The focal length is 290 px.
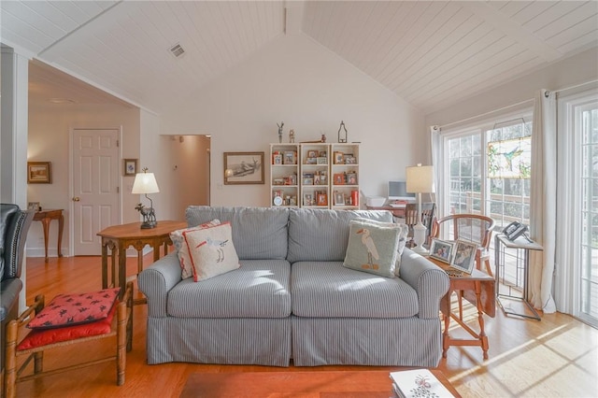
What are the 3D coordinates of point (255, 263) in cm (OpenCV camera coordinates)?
(-35, 52, 237)

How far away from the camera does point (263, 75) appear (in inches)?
194

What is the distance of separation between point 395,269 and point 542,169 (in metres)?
1.73

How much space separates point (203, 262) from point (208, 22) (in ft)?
9.67

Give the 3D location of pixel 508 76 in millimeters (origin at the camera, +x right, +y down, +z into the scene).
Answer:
(2250, -1318, 3156)

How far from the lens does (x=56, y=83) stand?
3512 mm

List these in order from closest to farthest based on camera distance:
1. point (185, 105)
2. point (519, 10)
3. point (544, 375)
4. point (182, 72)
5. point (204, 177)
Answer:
point (544, 375)
point (519, 10)
point (182, 72)
point (185, 105)
point (204, 177)

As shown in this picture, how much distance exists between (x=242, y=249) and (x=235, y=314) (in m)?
0.72

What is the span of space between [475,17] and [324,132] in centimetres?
259

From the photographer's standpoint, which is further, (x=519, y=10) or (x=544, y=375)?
(x=519, y=10)

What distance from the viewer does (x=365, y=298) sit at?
183cm

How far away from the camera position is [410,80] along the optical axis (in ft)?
14.3

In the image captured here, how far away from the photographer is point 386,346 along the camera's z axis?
6.03 ft

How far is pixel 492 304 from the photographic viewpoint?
189 centimetres

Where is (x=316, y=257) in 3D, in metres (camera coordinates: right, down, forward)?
(0.15, 0.49, 2.49)

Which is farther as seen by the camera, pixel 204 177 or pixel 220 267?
pixel 204 177

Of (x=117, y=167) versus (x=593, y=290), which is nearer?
(x=593, y=290)

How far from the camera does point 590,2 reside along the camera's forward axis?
81.7 inches

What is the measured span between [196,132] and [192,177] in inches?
62.2

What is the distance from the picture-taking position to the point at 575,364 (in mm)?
1893

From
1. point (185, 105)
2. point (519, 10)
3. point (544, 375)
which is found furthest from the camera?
point (185, 105)

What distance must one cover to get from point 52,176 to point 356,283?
4.97m

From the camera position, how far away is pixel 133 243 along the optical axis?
240 centimetres
